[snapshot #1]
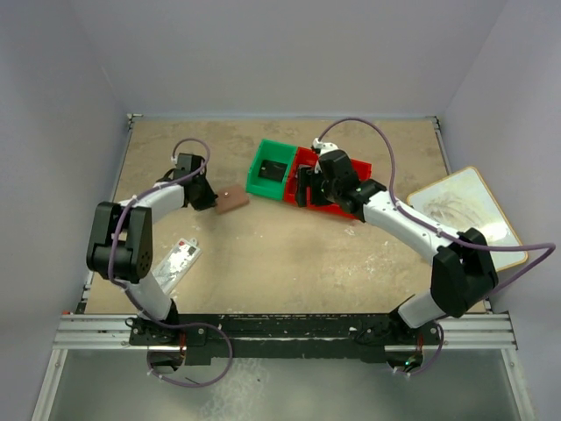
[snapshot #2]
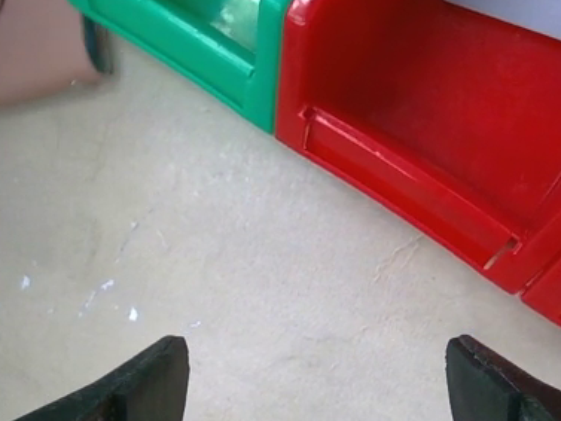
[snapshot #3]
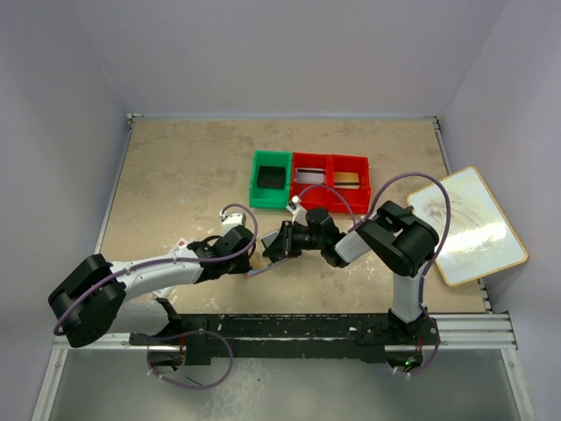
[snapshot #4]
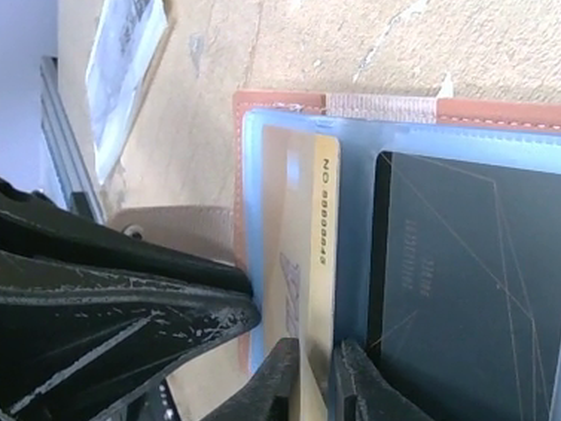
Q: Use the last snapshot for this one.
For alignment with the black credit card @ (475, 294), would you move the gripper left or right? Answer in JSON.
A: {"answer": "right"}
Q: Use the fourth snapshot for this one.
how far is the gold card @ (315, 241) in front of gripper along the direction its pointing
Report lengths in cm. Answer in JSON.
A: {"answer_cm": 1.6}
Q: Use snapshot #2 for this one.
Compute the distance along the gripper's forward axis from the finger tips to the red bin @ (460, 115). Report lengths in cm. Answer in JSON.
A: {"answer_cm": 13.7}
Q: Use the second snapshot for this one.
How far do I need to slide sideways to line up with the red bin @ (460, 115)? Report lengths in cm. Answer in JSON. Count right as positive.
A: {"right_cm": 6.2}
